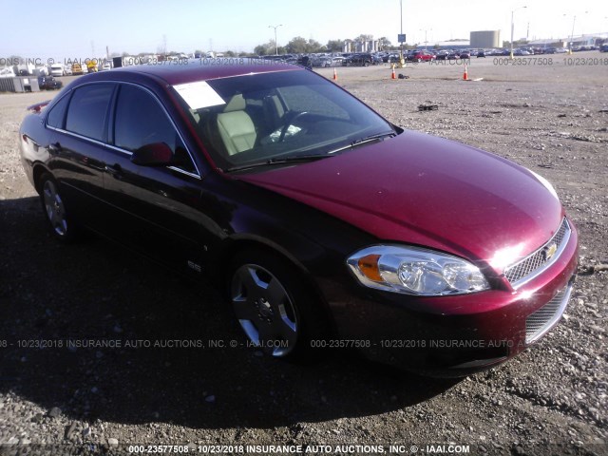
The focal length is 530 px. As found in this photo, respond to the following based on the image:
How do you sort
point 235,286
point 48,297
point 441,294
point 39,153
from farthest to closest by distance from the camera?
point 39,153 > point 48,297 > point 235,286 > point 441,294

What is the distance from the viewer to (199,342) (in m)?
3.39

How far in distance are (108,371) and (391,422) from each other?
1.68m

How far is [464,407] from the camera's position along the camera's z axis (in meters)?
2.72

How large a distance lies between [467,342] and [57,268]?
142 inches

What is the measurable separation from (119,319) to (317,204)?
1837 mm

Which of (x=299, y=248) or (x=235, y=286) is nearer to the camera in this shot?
(x=299, y=248)

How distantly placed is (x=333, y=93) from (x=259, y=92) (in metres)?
0.74

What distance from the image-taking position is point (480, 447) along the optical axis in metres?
2.45

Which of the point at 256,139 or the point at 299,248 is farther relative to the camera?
the point at 256,139

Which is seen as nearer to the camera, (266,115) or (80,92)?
(266,115)

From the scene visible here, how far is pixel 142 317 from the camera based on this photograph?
3.72 metres

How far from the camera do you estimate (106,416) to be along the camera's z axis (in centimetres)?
277

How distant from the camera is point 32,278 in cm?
440

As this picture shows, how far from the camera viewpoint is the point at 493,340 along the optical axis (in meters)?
2.47

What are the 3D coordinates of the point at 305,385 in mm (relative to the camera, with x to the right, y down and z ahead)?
(8, 882, 2955)

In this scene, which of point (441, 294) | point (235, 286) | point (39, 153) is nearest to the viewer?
point (441, 294)

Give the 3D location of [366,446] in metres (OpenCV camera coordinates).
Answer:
(0.30, 1.03, 2.50)

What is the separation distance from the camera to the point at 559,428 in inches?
99.1

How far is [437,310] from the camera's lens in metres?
2.40

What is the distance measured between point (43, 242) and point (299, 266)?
357cm

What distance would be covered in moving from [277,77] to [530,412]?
113 inches

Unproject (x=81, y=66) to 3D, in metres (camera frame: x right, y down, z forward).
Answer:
(-24.63, -17.81, 58.28)
